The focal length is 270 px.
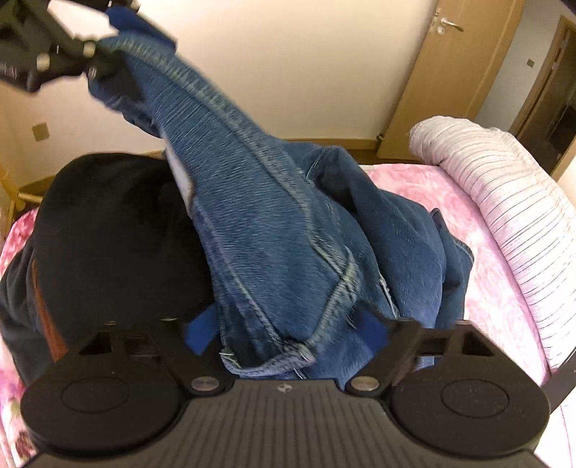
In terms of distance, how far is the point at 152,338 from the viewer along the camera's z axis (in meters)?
0.07

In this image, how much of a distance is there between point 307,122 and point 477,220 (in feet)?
3.44

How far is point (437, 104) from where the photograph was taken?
4.153 ft

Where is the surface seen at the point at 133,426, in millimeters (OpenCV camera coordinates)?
(-32, 37, 40)

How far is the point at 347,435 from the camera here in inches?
1.68

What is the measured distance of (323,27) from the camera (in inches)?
34.05

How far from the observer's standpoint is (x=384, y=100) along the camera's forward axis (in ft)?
4.20

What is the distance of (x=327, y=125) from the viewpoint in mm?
1347

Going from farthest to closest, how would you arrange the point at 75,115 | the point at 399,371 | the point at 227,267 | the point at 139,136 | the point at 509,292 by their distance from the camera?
the point at 139,136 > the point at 75,115 > the point at 509,292 > the point at 227,267 > the point at 399,371

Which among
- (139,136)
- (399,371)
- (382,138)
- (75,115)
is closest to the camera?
(399,371)

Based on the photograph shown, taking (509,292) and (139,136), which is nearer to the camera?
(509,292)

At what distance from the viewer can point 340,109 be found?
1.28 m

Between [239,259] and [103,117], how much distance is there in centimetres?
124.4

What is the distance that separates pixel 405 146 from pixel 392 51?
620 mm

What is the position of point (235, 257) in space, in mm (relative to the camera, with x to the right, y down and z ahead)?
(-26, 5, 130)

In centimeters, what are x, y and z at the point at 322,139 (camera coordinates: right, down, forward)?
(18.3, -60.6, 142.3)

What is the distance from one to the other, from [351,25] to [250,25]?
1.470 ft

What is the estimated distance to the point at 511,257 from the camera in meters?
0.42

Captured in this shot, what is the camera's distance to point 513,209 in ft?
1.36

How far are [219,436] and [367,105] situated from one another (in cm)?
155.4

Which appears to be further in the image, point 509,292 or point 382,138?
point 382,138

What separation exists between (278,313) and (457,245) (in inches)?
15.03

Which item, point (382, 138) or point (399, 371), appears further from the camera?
point (382, 138)
